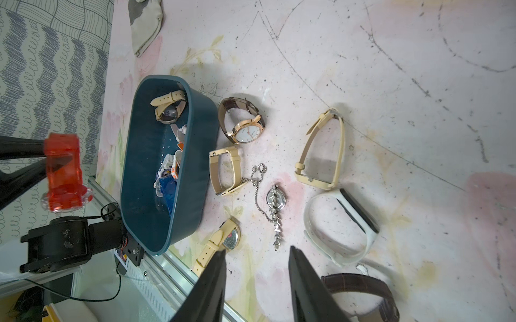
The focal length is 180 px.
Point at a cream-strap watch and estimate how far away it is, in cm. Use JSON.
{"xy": [330, 114], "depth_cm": 18.6}
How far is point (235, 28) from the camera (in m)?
0.277
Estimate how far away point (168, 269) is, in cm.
35.2
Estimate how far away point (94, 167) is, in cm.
61.9
